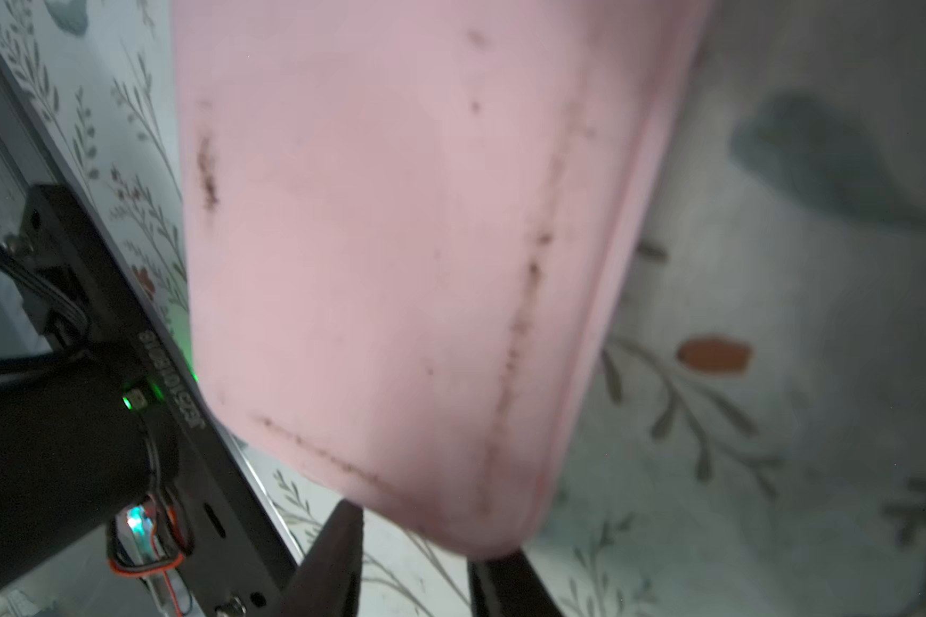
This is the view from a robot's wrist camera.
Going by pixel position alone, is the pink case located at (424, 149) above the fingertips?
yes

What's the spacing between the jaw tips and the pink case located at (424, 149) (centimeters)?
about 8.4 cm

